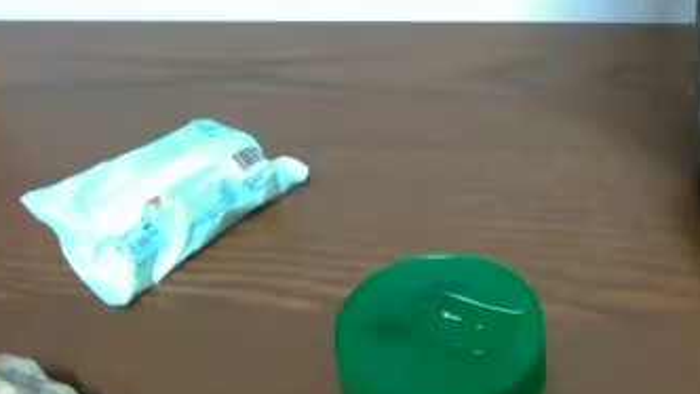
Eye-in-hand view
From the lens, the point at <15, 95> is about 58.2 cm away.
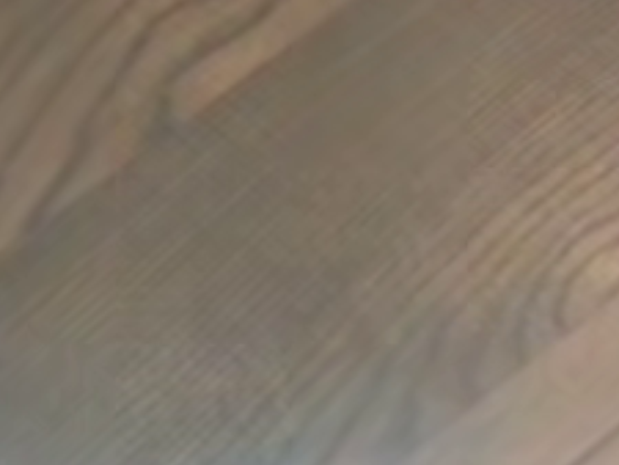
From the lens, the point at <614, 136> is about 45.2 cm away.
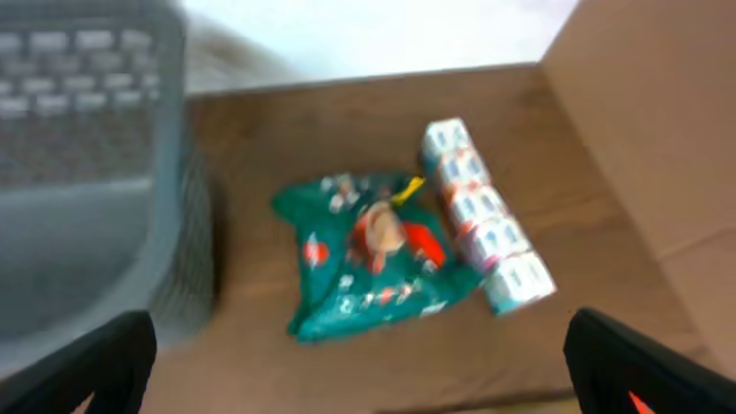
From the lens, the point at <244, 347> is about 43.9 cm away.
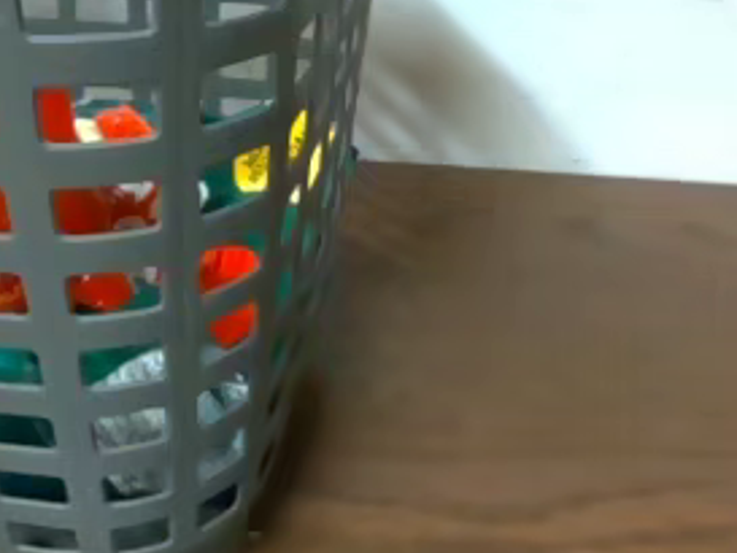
From the lens, the point at <622, 252> is about 52.9 cm away.
